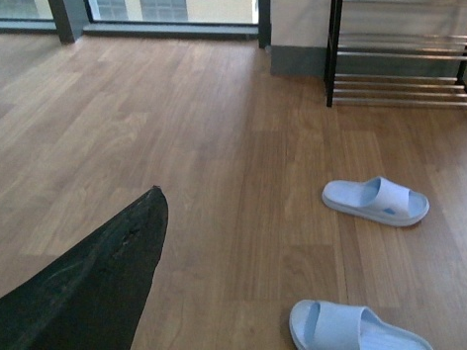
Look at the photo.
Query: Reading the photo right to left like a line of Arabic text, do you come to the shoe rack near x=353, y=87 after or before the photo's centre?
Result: before
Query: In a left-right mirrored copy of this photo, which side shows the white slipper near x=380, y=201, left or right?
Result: left
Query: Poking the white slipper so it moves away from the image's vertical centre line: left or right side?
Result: left
